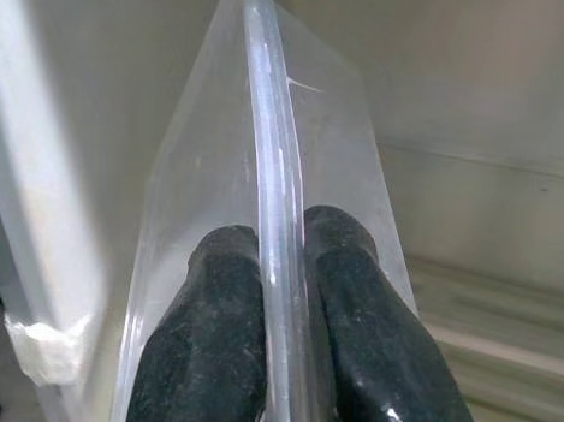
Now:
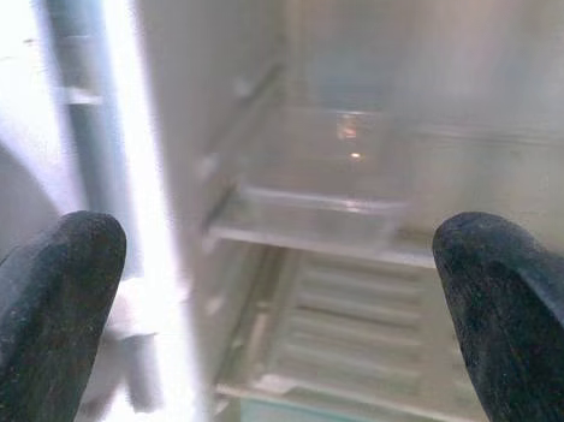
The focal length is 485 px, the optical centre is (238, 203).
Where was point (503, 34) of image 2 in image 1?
[543, 48]
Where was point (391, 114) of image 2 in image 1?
[402, 131]
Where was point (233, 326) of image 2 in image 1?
hidden
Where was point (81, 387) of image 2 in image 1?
on the gripper
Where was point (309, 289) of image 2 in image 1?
hidden
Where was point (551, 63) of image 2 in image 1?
out of view
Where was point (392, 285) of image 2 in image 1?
hidden
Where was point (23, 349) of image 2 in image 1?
on the gripper
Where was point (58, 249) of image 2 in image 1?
on the gripper
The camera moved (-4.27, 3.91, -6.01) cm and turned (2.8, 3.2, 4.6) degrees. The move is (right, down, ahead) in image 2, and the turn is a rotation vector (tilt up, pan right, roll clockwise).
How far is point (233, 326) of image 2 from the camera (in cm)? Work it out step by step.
Same point in image 1: hidden, so can't triangulate
Estimated depth: about 46.9 cm
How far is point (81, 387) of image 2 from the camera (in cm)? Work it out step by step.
Same point in image 1: it moves with the camera, so can't triangulate
Estimated depth: about 8.1 cm
